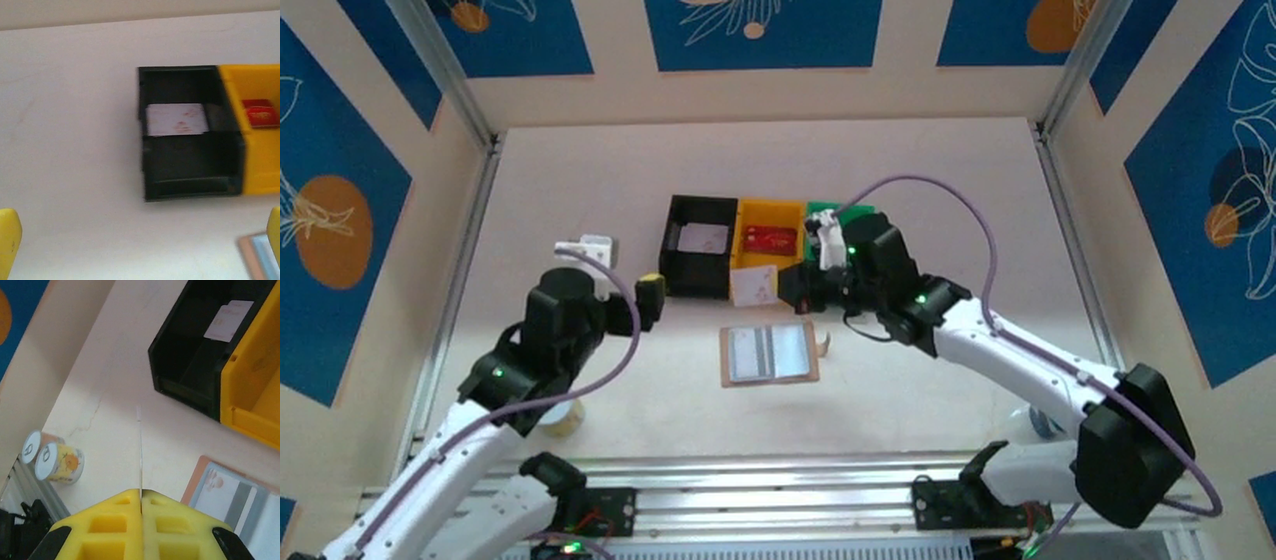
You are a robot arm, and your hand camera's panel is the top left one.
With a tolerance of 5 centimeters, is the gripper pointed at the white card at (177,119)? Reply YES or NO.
NO.

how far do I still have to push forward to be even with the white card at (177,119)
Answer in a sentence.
In the gripper's forward direction, the gap from the tips to the white card at (177,119) measures 28.8 centimeters.

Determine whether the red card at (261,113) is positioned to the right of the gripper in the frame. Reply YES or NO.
YES.

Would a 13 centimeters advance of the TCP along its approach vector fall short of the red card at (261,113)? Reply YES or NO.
YES.

